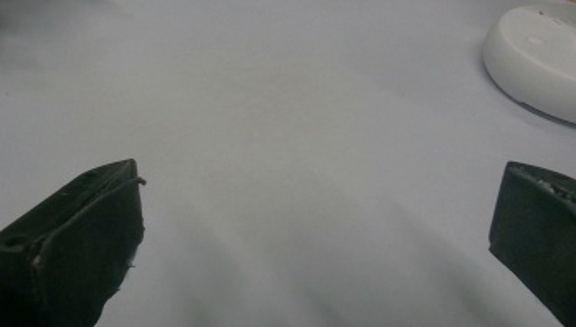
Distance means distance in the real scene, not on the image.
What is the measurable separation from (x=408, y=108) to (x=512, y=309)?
0.122 metres

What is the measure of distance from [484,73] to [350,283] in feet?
0.622

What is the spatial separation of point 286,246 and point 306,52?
0.530 feet

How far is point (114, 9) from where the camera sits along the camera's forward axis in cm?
30.4

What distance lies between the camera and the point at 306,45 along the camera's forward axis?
0.270 m

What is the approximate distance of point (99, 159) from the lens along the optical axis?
0.611 ft

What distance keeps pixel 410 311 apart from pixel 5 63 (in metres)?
0.294

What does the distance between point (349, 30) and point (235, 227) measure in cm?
20.0

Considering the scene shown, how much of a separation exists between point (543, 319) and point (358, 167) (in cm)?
9.6

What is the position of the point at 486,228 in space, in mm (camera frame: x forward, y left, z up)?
(165, -89, -29)

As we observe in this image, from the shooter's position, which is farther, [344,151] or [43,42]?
[43,42]

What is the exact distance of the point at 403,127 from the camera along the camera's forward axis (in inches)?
8.28

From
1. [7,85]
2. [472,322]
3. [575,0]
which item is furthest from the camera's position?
[575,0]

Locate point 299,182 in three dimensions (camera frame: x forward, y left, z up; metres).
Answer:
(0.180, -0.006, -0.009)

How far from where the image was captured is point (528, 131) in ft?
0.693

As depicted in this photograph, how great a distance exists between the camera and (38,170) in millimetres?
179

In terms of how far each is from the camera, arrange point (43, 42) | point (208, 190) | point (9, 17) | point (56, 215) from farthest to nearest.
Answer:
1. point (9, 17)
2. point (43, 42)
3. point (208, 190)
4. point (56, 215)

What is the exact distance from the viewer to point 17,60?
0.246 metres

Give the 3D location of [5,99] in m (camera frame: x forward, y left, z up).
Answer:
(0.216, 0.176, 0.040)

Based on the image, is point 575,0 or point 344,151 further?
point 575,0

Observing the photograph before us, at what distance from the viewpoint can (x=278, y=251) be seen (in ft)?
0.504

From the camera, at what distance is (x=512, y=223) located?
0.083 meters

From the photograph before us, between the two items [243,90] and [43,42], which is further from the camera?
[43,42]
